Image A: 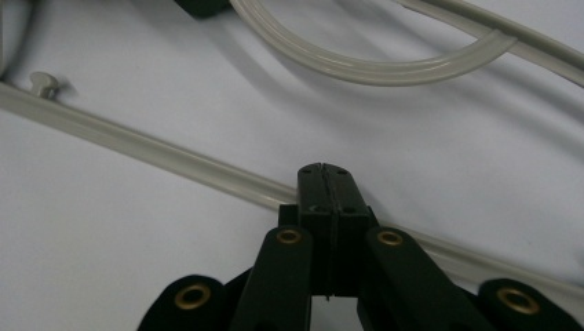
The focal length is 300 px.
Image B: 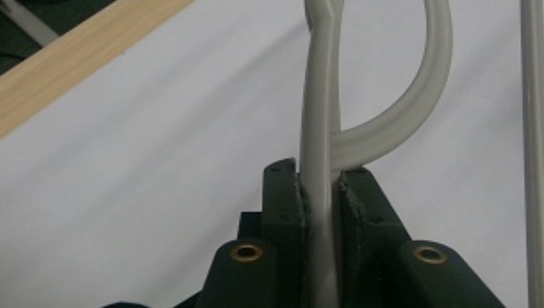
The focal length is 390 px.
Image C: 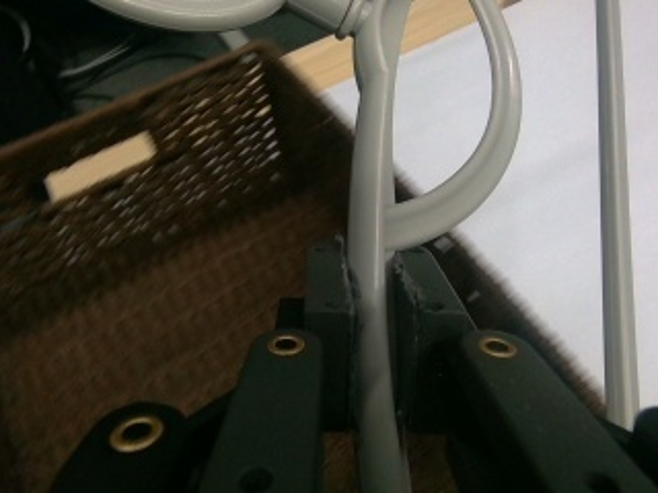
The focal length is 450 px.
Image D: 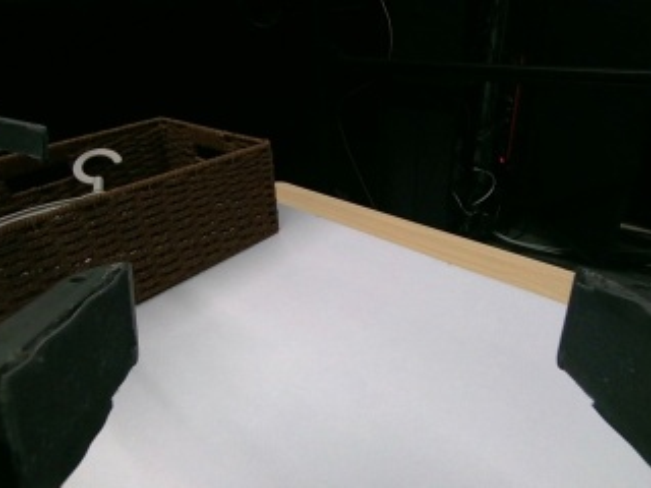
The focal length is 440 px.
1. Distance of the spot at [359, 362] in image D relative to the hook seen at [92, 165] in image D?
The distance is about 49.0 cm.
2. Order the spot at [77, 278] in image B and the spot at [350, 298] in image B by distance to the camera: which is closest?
the spot at [350, 298] in image B
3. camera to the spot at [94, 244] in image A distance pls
It's roughly 11.6 cm from the lens.
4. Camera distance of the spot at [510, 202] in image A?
Approximately 12.0 cm.
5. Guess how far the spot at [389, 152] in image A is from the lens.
12.8 cm, roughly.
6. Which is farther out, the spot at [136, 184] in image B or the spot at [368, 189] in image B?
The spot at [136, 184] in image B lies farther out.
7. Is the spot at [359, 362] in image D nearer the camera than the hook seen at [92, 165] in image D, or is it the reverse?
Should be the spot at [359, 362] in image D.
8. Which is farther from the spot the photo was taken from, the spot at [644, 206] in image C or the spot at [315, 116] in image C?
Farther: the spot at [644, 206] in image C
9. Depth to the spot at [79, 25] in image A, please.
About 14.9 cm.
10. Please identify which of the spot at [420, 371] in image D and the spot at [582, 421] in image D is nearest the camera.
The closer one is the spot at [582, 421] in image D.
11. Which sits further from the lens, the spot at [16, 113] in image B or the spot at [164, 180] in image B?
It's the spot at [16, 113] in image B.
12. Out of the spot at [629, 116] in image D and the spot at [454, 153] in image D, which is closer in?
It looks like the spot at [629, 116] in image D is nearer.
